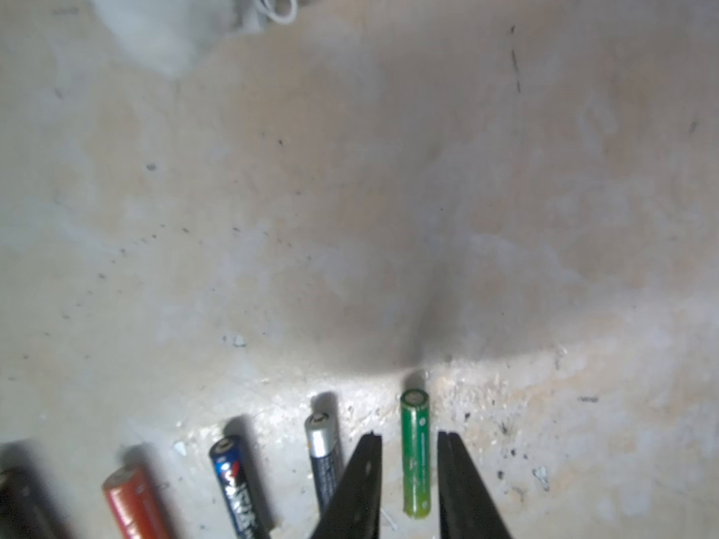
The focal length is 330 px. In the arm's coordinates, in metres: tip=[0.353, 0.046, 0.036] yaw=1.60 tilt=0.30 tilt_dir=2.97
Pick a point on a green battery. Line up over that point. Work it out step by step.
Green battery: pixel (414, 461)
Where the gripper would land: (406, 422)
Error right in the image ≈ 0.004 m
Error up in the image ≈ -0.014 m
Image right, in the arm's axes = (cos(yaw), sin(yaw)) = (cos(1.60), sin(1.60)) = (-0.029, 1.000)
Image up, in the arm's axes = (-sin(yaw), cos(yaw)) = (-1.000, -0.029)
Move = error right * image right + error up * image up = 0.004 * (-0.029, 1.000) + (-0.014) * (-1.000, -0.029) = (0.014, 0.004) m
New position = tip + move = (0.353, 0.046) + (0.014, 0.004) = (0.367, 0.050) m
Length of the move = sqrt(0.014^2 + 0.004^2) = 0.015 m
Lined up before the move (within 0.02 m)? 0.015 < 0.02, so yes
